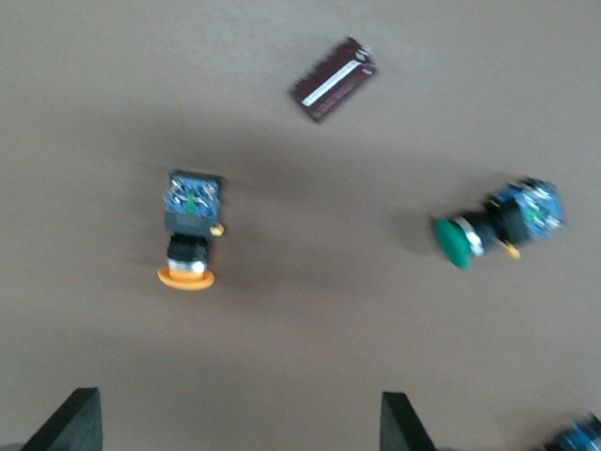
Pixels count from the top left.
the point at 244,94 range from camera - 12.7 in
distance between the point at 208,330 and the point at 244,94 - 7.2 in
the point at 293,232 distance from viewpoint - 13.9 in
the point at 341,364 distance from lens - 15.1 in
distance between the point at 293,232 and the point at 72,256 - 6.6 in
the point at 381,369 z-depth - 15.2 in
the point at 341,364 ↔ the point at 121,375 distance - 7.0 in
